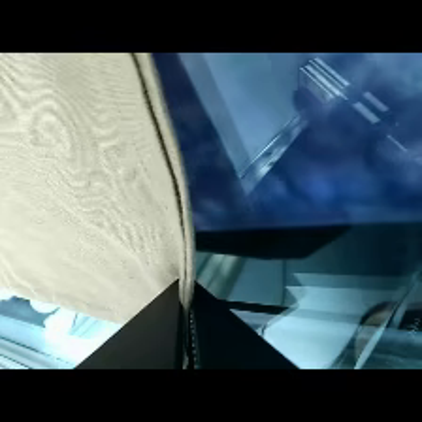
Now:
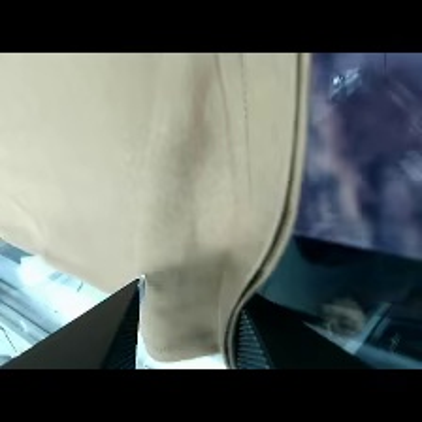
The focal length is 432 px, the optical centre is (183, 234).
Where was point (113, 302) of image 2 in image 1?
on the gripper
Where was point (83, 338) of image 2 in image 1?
on the gripper
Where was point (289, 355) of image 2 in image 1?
moved
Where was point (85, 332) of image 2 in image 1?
on the gripper
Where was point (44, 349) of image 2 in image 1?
on the gripper
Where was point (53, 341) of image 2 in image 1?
on the gripper
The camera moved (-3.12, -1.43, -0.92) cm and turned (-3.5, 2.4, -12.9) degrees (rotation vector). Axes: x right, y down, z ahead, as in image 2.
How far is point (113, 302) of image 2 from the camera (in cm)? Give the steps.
Match in image 1: it moves with the camera, so can't triangulate
Estimated depth ≈ 16.9 cm
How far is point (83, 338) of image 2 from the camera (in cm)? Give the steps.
Match in image 1: it moves with the camera, so can't triangulate
Estimated depth ≈ 13.9 cm
